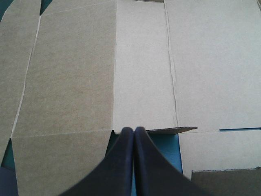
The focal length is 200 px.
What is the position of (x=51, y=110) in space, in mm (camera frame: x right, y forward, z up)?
(-135, 346, -37)

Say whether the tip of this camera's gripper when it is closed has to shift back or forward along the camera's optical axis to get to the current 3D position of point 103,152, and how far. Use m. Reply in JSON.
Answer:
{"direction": "forward", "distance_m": 0.181}

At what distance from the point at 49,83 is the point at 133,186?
0.745 ft

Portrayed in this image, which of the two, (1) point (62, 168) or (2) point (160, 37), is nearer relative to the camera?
(1) point (62, 168)

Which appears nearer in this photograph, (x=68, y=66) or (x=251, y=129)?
(x=251, y=129)

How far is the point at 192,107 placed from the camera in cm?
32.2

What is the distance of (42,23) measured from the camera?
0.439 m

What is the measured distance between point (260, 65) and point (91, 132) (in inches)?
11.83

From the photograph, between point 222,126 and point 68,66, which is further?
point 68,66

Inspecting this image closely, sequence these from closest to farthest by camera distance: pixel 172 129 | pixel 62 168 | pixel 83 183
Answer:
1. pixel 83 183
2. pixel 172 129
3. pixel 62 168

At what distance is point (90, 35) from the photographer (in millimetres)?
405

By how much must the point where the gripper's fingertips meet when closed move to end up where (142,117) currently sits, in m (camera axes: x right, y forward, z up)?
(0.018, 0.198, -0.014)

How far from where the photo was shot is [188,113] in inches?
12.57

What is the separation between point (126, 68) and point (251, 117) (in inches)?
8.36

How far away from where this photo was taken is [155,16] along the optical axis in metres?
0.415

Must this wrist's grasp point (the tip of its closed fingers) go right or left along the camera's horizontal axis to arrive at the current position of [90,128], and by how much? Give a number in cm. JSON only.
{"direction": "left", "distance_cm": 6.4}

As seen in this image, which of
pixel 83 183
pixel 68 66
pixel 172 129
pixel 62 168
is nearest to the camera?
pixel 83 183

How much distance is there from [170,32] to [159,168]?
1.162 feet

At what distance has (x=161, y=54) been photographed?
372mm

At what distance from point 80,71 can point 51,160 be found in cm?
15.6

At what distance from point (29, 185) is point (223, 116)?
12.16 inches

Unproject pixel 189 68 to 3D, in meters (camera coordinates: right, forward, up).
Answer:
(0.104, 0.355, 0.036)

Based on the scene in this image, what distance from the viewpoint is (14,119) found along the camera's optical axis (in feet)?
1.155

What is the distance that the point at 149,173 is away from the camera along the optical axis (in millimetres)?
72

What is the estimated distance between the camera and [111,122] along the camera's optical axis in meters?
0.320

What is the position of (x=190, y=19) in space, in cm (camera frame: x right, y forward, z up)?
(11.9, 40.3, 13.8)

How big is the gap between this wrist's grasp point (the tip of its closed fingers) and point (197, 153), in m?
0.204
